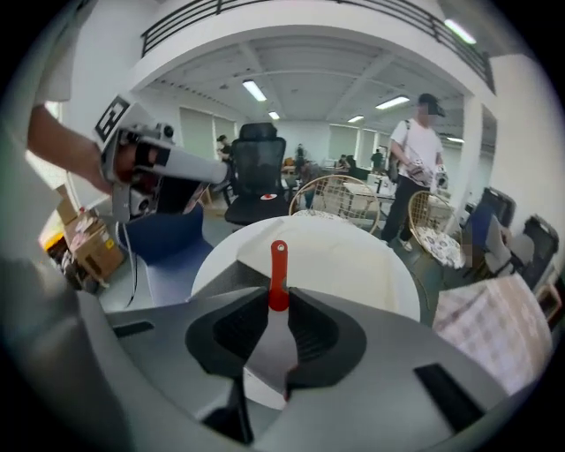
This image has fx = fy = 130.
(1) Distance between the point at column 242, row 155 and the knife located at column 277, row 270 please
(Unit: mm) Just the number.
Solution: 1308
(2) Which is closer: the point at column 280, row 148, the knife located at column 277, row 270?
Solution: knife located at column 277, row 270
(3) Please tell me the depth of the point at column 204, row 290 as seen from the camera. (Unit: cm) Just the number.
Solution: 17.0
